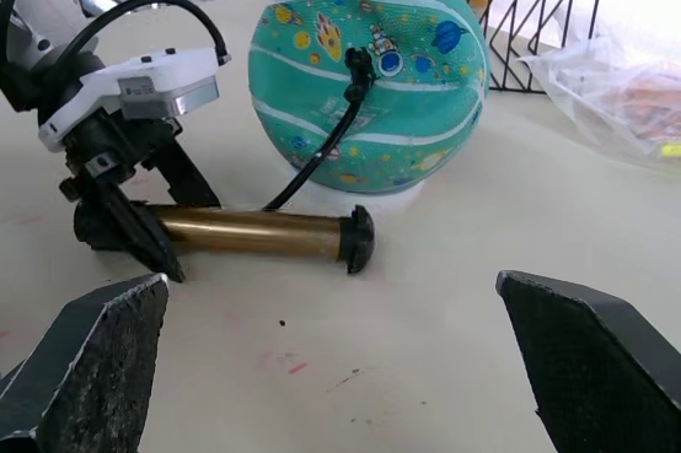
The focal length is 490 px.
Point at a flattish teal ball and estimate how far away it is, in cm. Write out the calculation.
Pixel: (419, 31)
Edge pixels: (250, 80), (487, 80)
Apparent span = 487 - 250 = 237 px
True span ~ 16.9 cm
Distance = focal length * true span / apparent span = 490 * 16.9 / 237 = 34.9 cm
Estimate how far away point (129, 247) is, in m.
0.309
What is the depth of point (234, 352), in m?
0.265
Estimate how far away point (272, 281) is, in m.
0.307
